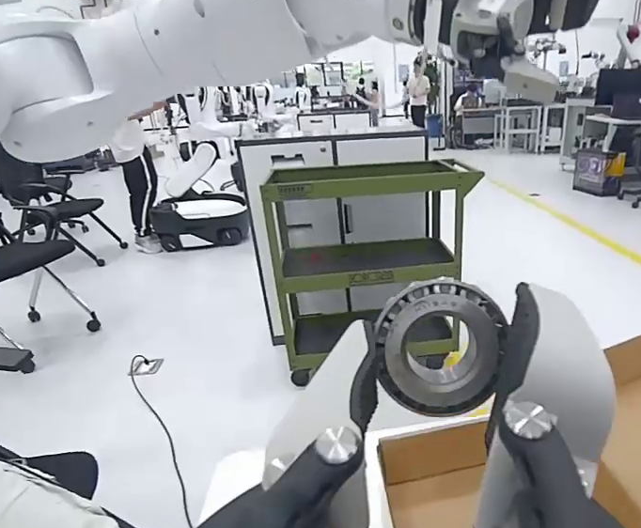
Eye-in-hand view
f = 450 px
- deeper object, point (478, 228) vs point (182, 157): point (182, 157)
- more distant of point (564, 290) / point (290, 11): point (564, 290)
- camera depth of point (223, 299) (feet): 8
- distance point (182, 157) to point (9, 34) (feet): 10
